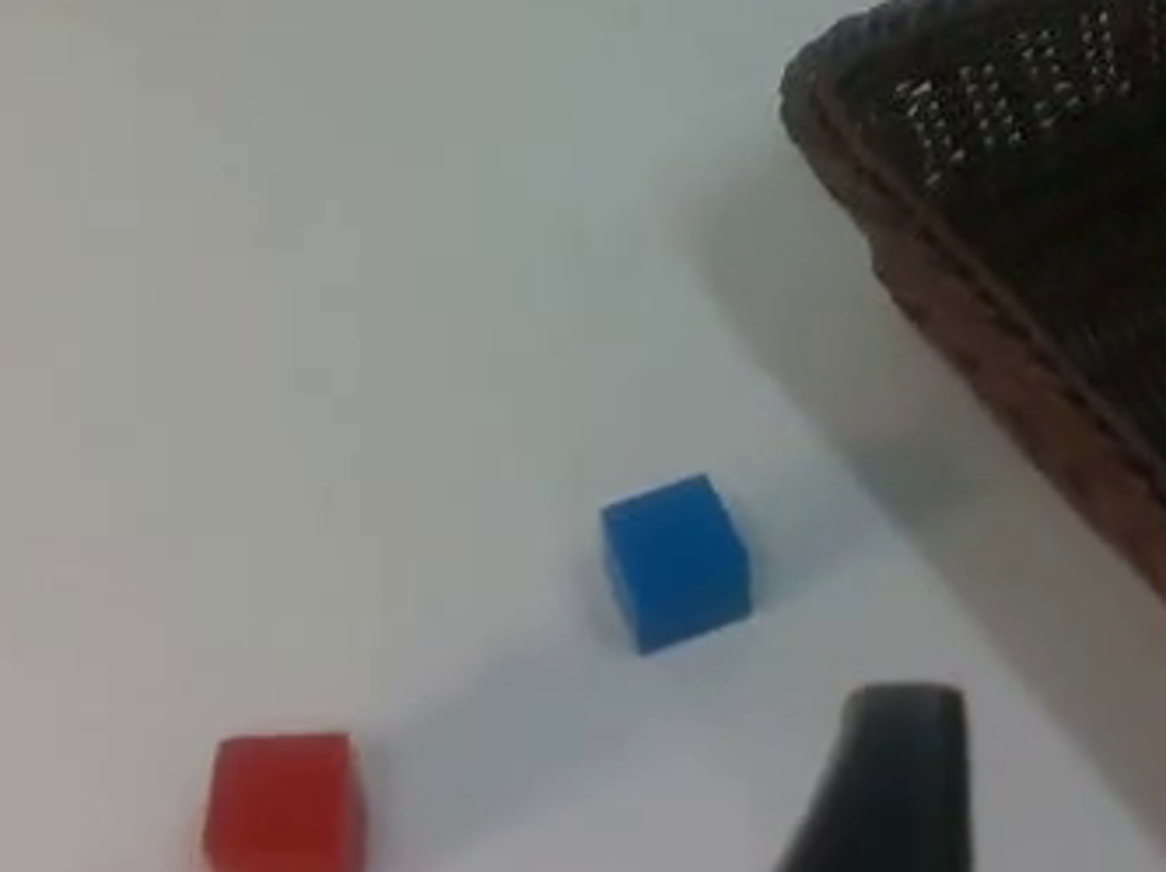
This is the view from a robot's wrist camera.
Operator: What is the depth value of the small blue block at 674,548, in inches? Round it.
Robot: 20 inches.
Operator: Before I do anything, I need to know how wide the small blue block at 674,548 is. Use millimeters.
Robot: 32 millimeters.
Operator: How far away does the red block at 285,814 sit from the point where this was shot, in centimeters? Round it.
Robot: 46 centimeters.
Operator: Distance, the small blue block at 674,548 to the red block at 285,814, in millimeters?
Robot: 107 millimeters.
